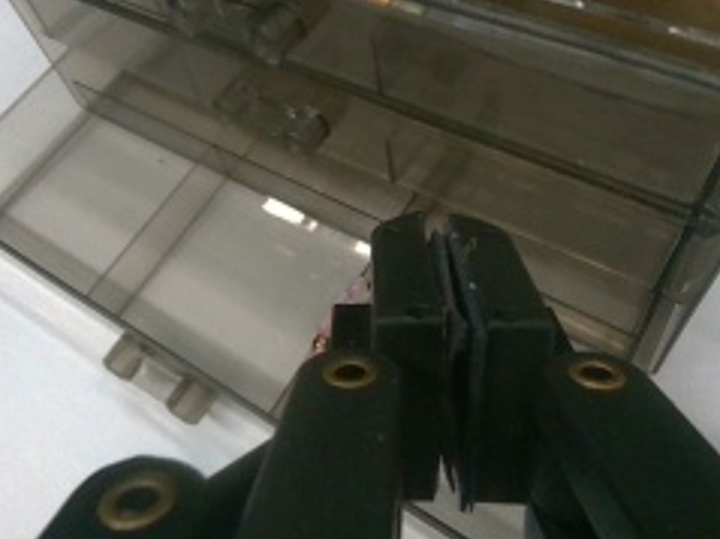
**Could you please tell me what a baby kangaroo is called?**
A joey.

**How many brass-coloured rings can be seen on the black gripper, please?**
Three.

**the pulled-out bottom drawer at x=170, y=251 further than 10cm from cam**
yes

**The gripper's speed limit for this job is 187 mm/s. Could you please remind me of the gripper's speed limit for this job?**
The gripper's speed limit for this job is 187 mm/s.

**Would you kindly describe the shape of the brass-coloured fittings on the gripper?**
They are round rings with a hole in the middle.

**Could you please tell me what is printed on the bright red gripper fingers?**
The gripper fingers are black, not red.

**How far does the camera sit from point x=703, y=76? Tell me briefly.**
Seen from the camera, point x=703, y=76 lies at a depth of 10.0cm.

